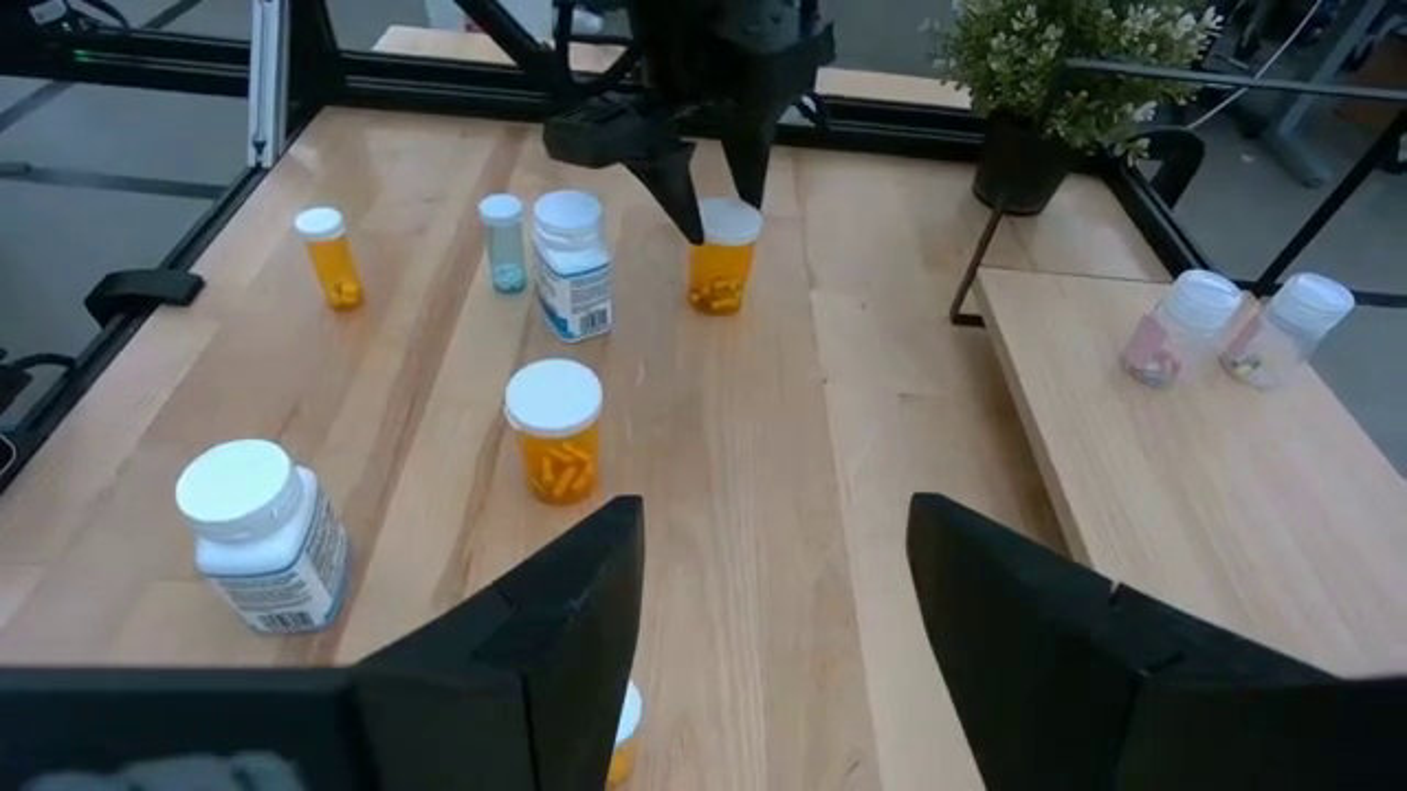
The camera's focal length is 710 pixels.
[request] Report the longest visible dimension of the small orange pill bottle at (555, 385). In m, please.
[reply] 0.074
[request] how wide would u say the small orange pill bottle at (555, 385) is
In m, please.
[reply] 0.037
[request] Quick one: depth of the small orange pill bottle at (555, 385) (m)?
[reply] 0.336
